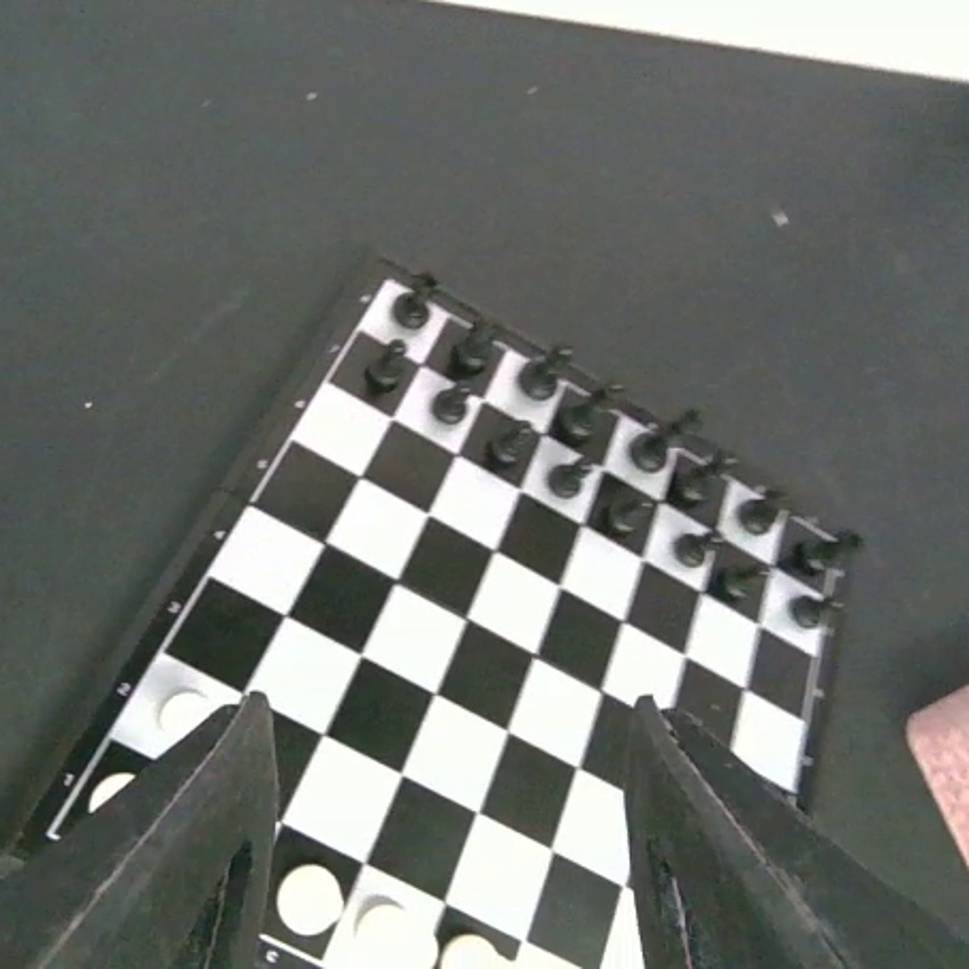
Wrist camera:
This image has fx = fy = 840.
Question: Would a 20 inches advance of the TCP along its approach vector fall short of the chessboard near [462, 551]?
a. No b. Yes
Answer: a.

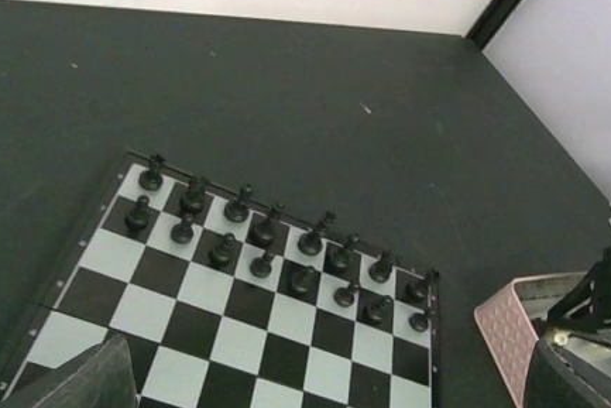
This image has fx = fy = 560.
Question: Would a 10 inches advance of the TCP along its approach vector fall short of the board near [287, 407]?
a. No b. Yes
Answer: a.

